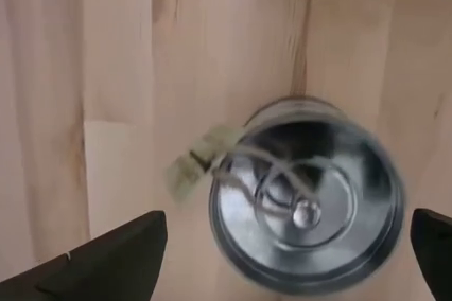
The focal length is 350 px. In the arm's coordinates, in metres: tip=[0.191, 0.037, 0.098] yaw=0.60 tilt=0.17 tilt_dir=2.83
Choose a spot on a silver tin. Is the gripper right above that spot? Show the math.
Silver tin: pixel (306, 222)
Where the gripper would land: (293, 203)
Offset right in the picture ~ 0.006 m
Offset up in the picture ~ -0.008 m
Picture right, in the arm's axes = (cos(yaw), sin(yaw)) = (cos(0.60), sin(0.60)) = (0.825, 0.565)
Picture up, in the arm's axes = (-sin(yaw), cos(yaw)) = (-0.565, 0.825)
Move = offset right * picture right + offset up * picture up = 0.006 * (0.825, 0.565) + (-0.008) * (-0.565, 0.825) = (0.009, -0.003) m
Goal = tip + move = (0.191, 0.037) + (0.009, -0.003) = (0.200, 0.034) m
Length of the move = sqrt(0.009**2 + (-0.003)**2) = 0.009 m
Lined up (within 0.02 m)? 0.009 < 0.02, so yes
